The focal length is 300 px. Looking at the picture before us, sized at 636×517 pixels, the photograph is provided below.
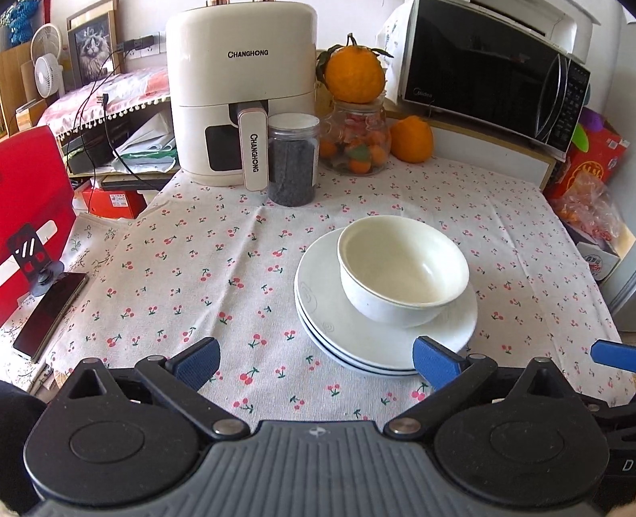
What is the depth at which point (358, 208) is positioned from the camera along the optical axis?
1.242 ft

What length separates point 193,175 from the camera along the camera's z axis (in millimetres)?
388

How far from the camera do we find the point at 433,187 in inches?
17.58

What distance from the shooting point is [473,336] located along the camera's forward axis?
0.249m

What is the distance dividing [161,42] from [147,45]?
4.5cm

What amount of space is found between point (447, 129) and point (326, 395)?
0.542m

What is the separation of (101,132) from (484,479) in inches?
35.33

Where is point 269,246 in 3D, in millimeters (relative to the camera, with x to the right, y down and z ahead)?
(-52, -13, 320)

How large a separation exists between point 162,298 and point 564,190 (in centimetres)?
92.4

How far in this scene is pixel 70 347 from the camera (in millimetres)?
202

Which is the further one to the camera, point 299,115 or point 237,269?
point 299,115

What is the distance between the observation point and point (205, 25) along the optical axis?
0.241 meters

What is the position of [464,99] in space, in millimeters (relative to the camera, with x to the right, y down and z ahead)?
(266, -291, 442)

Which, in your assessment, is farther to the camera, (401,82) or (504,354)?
(401,82)

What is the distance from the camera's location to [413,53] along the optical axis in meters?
0.402

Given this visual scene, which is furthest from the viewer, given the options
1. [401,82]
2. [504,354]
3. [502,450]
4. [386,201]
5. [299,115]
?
[401,82]

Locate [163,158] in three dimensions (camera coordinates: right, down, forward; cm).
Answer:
(-36.6, -24.2, 62.1)

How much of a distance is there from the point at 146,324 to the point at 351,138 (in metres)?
0.359

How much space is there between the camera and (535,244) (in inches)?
14.70

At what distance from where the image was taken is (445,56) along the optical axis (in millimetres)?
396

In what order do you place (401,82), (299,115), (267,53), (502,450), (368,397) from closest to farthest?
(502,450) < (368,397) < (267,53) < (299,115) < (401,82)

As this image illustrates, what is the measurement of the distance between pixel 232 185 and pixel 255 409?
1.006 feet

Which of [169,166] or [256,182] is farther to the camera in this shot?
[169,166]
